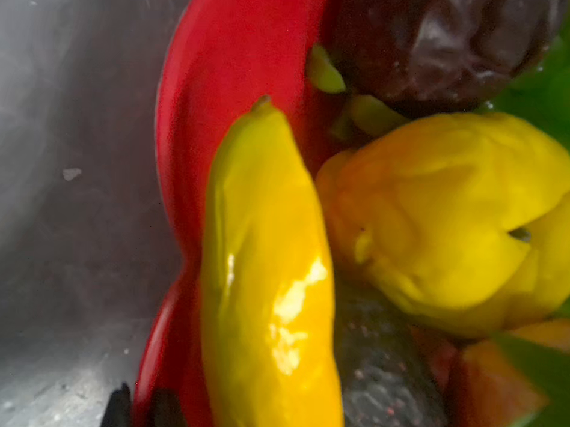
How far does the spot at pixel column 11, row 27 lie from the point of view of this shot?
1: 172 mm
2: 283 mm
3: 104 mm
3

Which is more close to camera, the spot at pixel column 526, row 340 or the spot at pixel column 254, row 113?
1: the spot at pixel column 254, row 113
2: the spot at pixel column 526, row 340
1

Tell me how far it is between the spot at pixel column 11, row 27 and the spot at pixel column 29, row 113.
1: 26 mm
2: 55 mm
1

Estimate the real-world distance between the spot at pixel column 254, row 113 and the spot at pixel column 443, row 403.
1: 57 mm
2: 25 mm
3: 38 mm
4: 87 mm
4

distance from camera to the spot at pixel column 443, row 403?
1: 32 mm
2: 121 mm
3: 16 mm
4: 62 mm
2

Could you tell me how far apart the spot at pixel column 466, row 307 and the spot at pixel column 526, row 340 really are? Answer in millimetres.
13 mm.

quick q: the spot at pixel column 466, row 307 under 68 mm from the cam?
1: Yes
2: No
2

